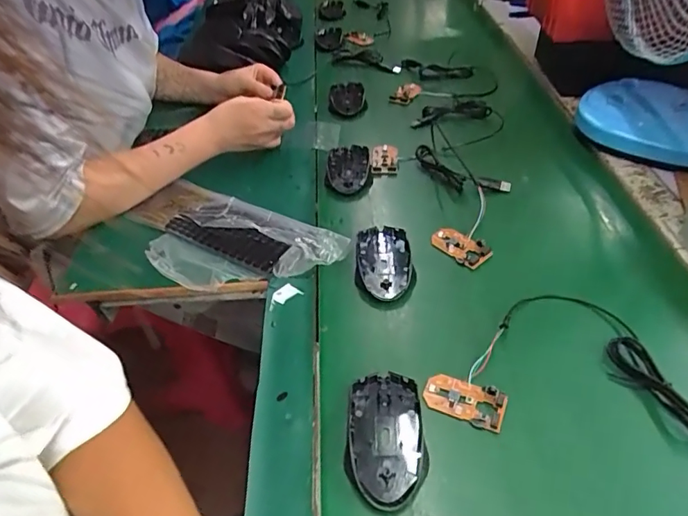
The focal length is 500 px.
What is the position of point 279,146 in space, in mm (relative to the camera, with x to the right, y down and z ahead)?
(-98, -170, 759)

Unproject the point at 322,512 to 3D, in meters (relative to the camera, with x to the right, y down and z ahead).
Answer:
(-0.017, 0.198, 0.386)

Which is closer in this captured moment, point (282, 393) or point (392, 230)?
point (282, 393)

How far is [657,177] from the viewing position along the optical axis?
26.12 inches

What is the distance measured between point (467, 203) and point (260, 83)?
0.382 m

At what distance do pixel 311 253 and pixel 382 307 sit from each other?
103 millimetres

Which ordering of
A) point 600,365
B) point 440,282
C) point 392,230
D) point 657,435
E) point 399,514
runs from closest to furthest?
1. point 399,514
2. point 657,435
3. point 600,365
4. point 440,282
5. point 392,230

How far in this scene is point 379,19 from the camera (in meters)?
1.176

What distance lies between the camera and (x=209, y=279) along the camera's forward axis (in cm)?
55.5

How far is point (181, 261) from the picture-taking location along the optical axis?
0.573 meters

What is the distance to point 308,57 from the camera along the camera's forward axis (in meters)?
0.986

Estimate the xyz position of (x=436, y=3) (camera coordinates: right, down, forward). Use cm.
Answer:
(24.8, -68.4, 133.0)

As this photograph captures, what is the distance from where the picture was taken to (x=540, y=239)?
0.643 metres

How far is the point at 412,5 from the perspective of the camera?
4.960 feet

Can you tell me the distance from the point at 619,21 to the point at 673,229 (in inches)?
13.93

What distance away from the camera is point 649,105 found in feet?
2.348

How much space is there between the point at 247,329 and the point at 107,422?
28.8 centimetres

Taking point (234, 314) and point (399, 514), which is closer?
point (399, 514)

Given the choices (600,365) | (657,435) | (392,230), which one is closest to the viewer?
(657,435)

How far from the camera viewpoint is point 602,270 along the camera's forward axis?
607 mm

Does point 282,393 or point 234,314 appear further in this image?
point 234,314

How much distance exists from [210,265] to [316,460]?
10.20 inches

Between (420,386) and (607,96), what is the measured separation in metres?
0.573
